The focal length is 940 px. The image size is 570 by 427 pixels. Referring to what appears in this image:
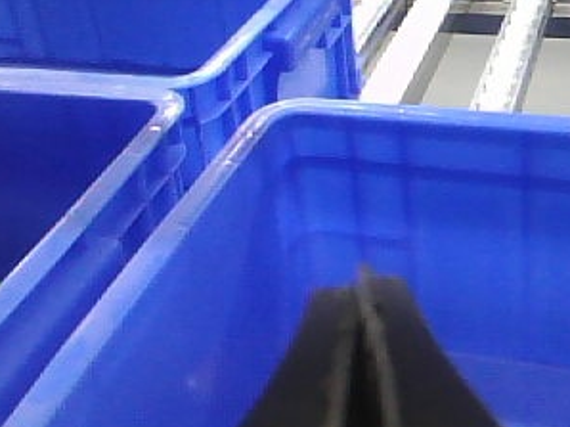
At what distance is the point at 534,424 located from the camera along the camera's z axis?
514mm

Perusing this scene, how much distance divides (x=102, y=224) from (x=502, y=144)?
0.653 ft

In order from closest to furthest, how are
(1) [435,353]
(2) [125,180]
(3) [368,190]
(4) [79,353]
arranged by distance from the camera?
1. (1) [435,353]
2. (4) [79,353]
3. (2) [125,180]
4. (3) [368,190]

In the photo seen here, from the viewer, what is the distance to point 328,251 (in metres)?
0.547

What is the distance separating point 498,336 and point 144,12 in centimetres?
51.1

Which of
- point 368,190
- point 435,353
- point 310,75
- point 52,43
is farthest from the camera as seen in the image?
point 52,43

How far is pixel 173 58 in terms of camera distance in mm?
914

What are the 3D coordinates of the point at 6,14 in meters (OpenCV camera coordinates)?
(-0.282, -0.202, 0.958)

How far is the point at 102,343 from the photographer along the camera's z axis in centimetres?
37.0

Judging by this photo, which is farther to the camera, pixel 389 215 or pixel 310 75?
pixel 310 75

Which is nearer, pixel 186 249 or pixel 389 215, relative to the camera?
pixel 186 249

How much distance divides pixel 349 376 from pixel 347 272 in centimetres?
46.1

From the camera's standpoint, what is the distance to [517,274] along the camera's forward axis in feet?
1.679

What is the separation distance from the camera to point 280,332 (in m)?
0.537

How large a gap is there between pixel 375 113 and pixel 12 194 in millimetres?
258

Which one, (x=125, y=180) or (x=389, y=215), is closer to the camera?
(x=125, y=180)

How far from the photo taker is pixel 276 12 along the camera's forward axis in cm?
62.3

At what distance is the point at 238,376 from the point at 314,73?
300mm

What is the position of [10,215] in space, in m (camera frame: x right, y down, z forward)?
(-0.177, 0.000, 0.629)

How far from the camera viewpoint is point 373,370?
9.3 cm

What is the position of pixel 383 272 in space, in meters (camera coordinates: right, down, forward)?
(0.056, 0.034, 0.542)

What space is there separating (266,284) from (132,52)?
0.481m

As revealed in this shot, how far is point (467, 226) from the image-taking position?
505mm
